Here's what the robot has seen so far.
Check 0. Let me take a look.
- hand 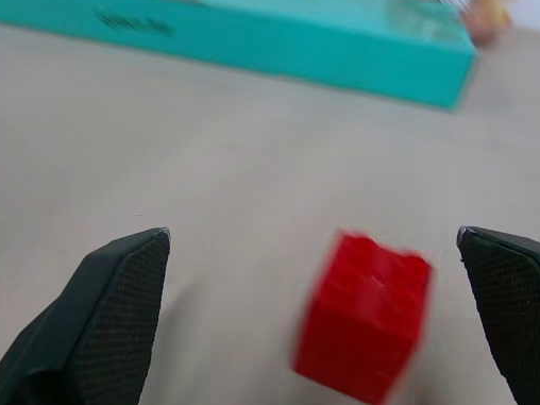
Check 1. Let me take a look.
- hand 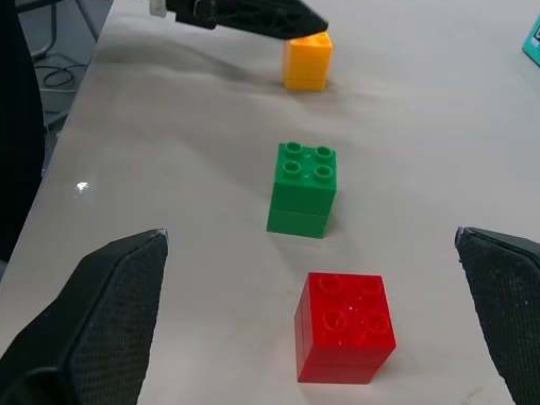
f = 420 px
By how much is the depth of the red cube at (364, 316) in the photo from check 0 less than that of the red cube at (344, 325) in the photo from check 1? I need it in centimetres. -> 5.1 cm.
